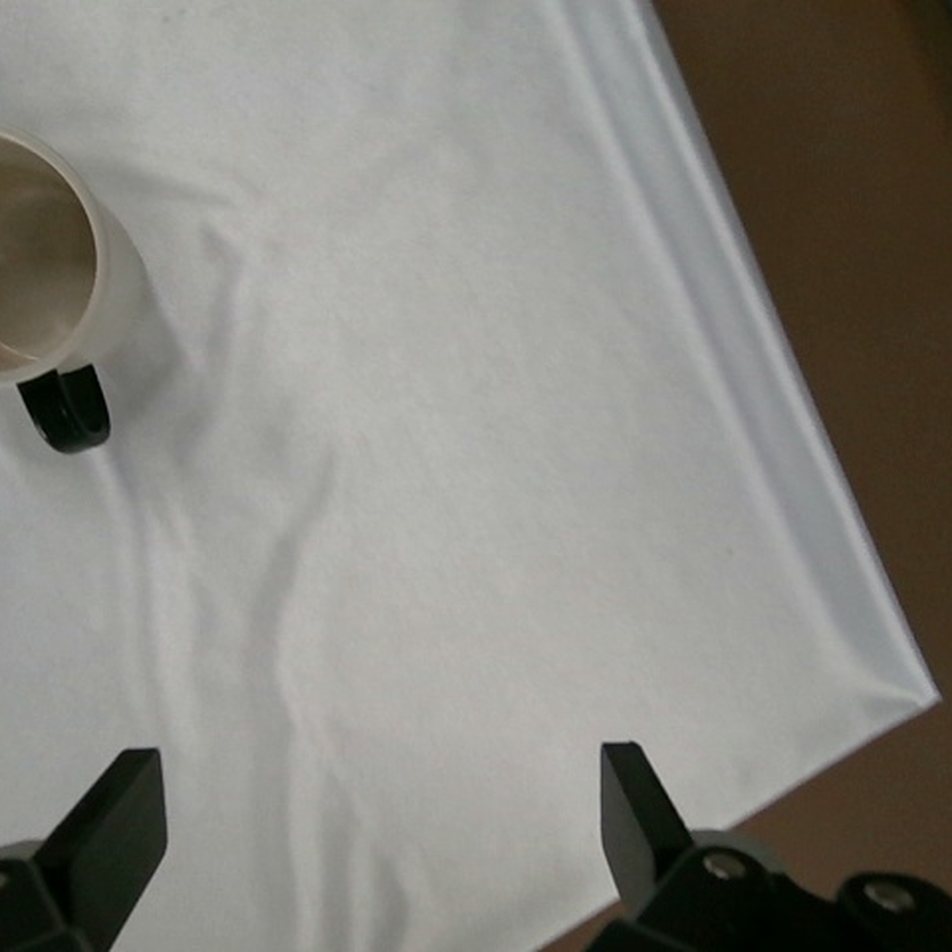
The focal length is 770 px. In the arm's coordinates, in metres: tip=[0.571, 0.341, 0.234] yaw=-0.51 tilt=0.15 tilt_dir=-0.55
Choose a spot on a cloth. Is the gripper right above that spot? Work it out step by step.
Cloth: at (463, 496)
Where the gripper would land: (340, 541)
Error right in the picture ≈ 0.065 m
Error up in the picture ≈ 0.021 m
Picture right, in the arm's axes = (cos(yaw), sin(yaw)) = (cos(-0.51), sin(-0.51)) = (0.873, -0.488)
Picture up, in the arm's axes = (-sin(yaw), cos(yaw)) = (0.488, 0.873)
Move = error right × picture right + error up × picture up = 0.065 × (0.873, -0.488) + 0.021 × (0.488, 0.873) = (0.067, -0.013) m
New position = tip + move = (0.571, 0.341) + (0.067, -0.013) = (0.638, 0.328) m
Length of the move = √(0.067² + (-0.013)²) = 0.068 m
Lined up (within 0.02 m)? 0.068 ≥ 0.02, so no
